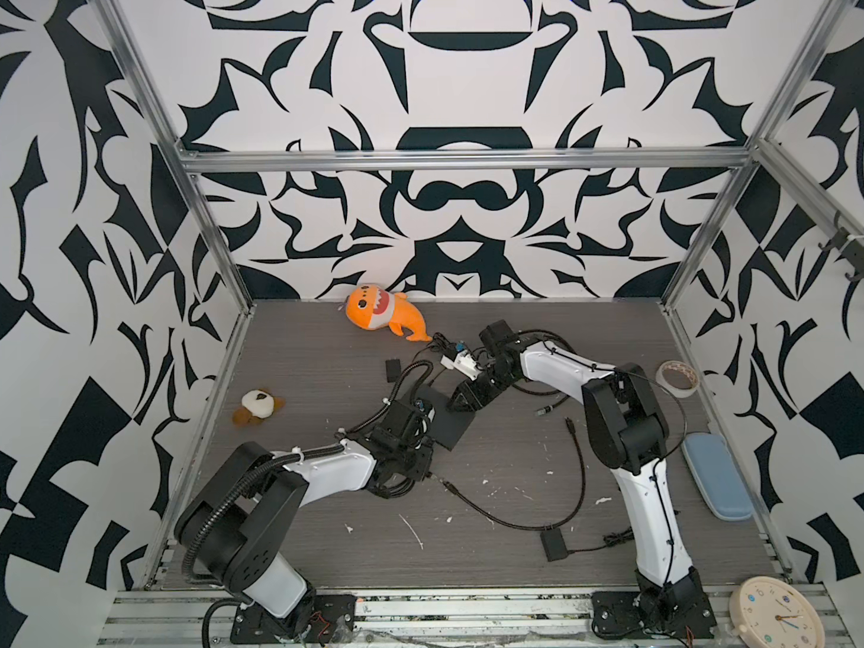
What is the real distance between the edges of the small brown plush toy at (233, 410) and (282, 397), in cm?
10.6
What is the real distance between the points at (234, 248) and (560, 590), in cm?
107.4
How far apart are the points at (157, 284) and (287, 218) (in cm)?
32.5
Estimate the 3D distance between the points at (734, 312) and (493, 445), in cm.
63.4
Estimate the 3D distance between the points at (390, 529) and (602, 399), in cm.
48.7
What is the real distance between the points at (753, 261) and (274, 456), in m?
1.033
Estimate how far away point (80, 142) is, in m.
0.713
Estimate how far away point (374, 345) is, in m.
1.142
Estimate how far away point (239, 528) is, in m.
0.455
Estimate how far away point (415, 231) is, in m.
1.126
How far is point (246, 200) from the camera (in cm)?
104.8
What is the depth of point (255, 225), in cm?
110.9
